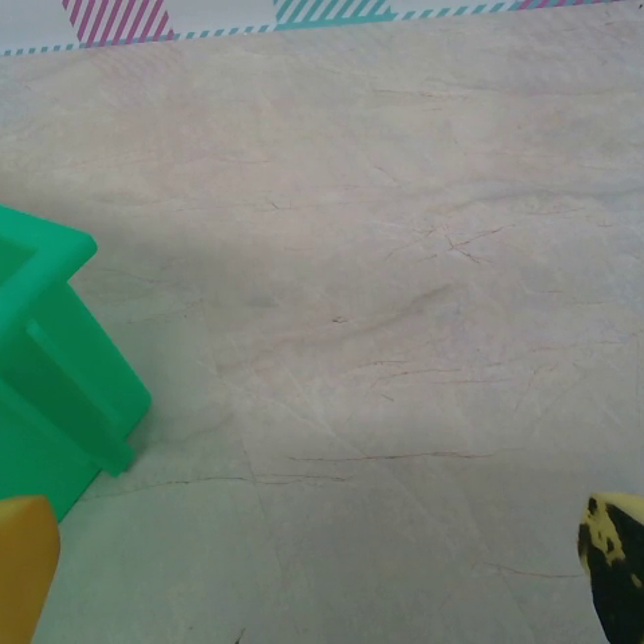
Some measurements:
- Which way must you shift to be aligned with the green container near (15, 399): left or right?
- Easy: left.
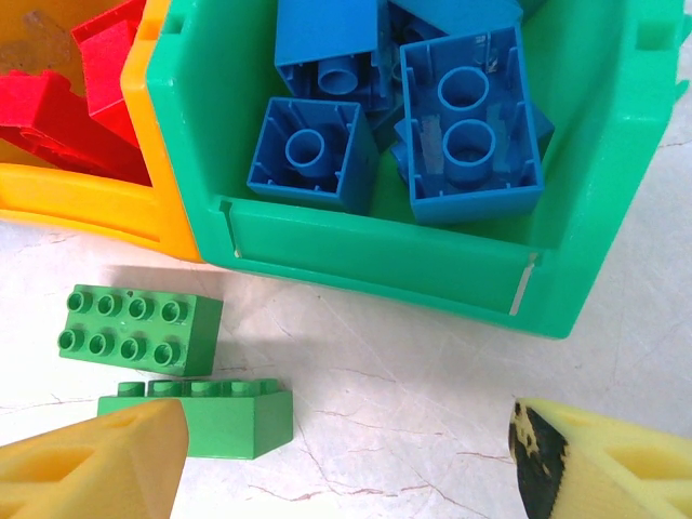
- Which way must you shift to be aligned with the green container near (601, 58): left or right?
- Easy: right.
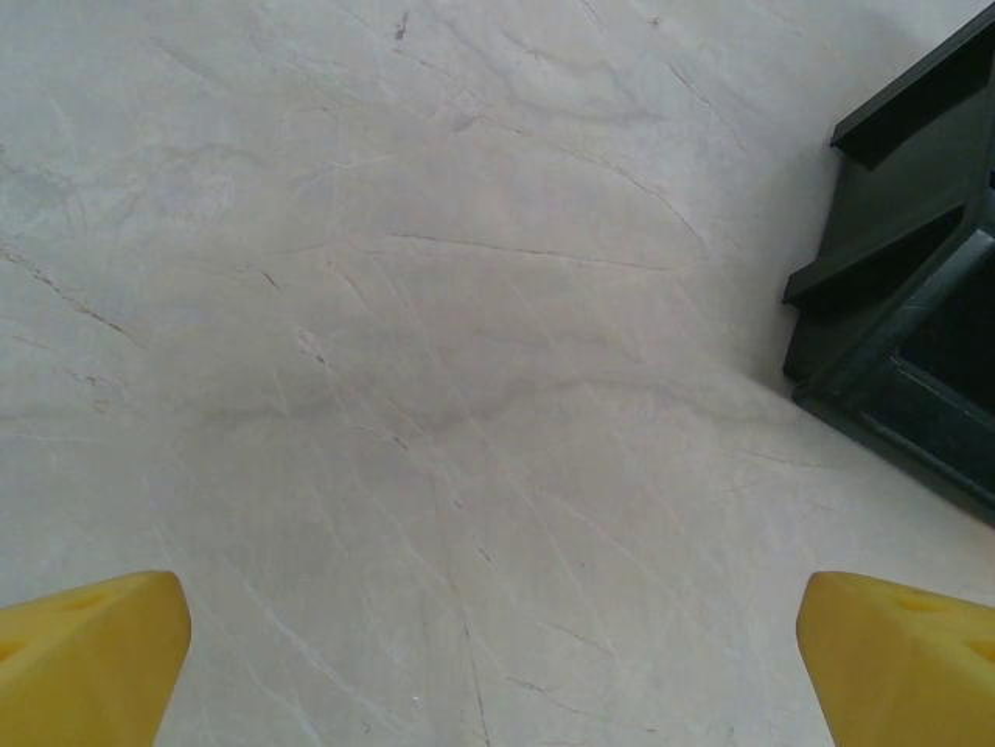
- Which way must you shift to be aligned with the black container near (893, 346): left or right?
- Easy: right.
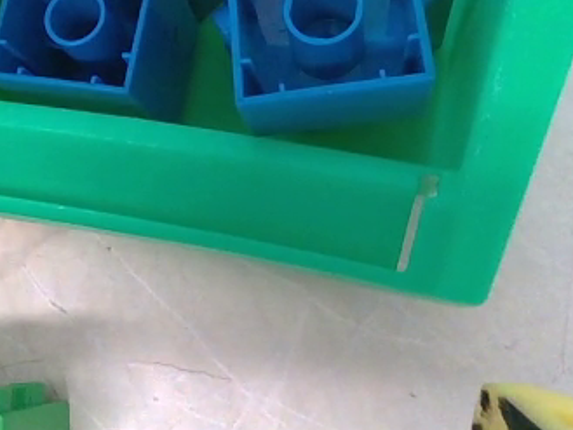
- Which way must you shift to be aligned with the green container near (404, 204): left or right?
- Easy: right.
